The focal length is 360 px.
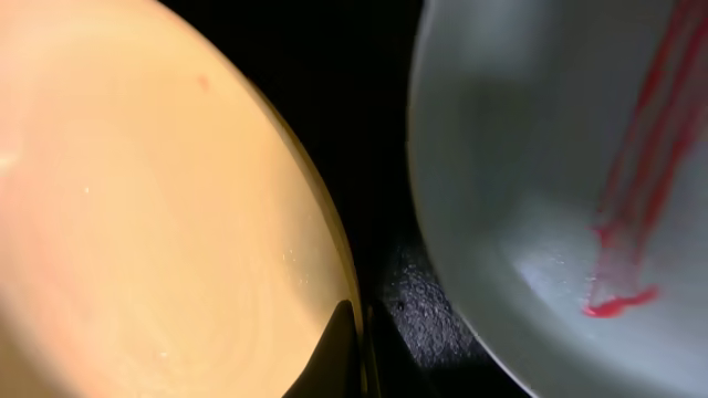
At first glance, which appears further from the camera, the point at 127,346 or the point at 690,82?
the point at 127,346

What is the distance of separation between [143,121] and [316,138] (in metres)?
0.051

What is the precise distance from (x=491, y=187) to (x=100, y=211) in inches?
4.89

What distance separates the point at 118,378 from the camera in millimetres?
127

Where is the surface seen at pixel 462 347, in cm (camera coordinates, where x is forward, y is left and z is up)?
(12.2, -3.8, -5.1)

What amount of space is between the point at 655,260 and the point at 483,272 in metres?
0.045

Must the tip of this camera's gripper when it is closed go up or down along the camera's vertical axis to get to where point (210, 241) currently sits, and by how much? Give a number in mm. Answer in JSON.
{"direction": "up", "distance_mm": 22}

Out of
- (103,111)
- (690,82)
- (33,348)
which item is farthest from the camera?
(33,348)

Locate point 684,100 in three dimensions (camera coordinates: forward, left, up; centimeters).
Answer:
(8.7, -8.1, 2.4)

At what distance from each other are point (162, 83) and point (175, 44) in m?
0.011

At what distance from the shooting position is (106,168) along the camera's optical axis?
0.113 meters

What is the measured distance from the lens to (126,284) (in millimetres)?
122

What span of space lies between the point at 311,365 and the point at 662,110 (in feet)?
0.338

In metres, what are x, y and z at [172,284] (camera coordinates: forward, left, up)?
(0.116, 0.058, -0.028)

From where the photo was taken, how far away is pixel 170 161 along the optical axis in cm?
10.3

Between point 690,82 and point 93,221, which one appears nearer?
point 690,82

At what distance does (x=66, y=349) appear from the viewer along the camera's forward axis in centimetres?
13.3

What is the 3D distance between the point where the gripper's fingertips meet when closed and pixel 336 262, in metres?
0.019

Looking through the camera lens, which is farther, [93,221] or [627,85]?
[93,221]

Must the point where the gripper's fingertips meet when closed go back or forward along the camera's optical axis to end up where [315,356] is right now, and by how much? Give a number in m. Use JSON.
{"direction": "back", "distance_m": 0.029}

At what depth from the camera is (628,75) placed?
9.0 centimetres

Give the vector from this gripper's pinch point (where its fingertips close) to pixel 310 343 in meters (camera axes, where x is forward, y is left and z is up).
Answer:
(0.006, 0.011, -0.006)

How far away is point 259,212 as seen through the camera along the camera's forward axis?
97 mm

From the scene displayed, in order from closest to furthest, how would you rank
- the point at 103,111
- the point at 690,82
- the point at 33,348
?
the point at 690,82 → the point at 103,111 → the point at 33,348

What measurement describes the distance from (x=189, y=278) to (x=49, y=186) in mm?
61

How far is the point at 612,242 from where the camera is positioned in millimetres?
99

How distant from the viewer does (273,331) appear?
10.5 cm
